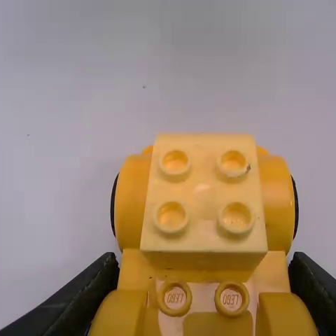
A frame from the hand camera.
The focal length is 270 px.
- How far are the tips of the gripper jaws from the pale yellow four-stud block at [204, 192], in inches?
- About 1.4 in
